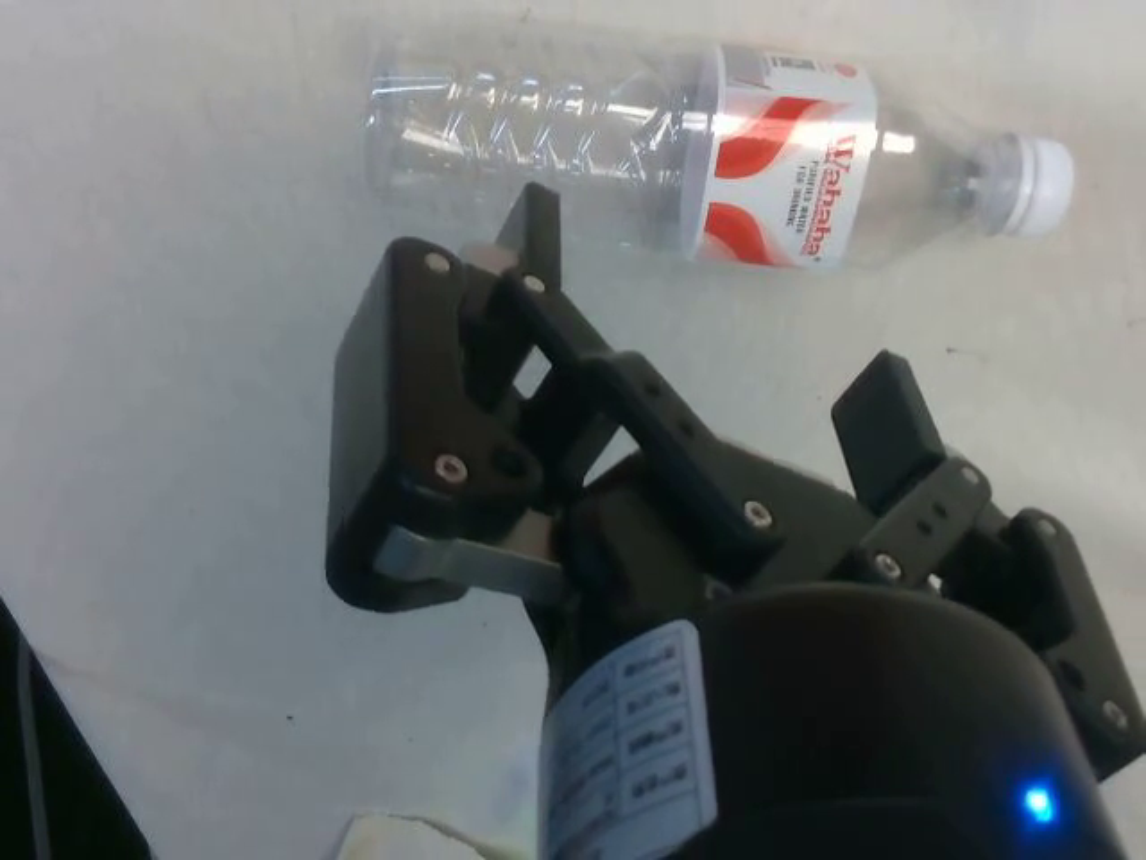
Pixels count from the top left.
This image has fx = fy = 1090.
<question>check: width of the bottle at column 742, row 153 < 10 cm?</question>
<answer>yes</answer>
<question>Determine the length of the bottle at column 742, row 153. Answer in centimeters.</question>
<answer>22.4 cm</answer>
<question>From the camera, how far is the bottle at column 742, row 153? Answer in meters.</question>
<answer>0.332 m</answer>
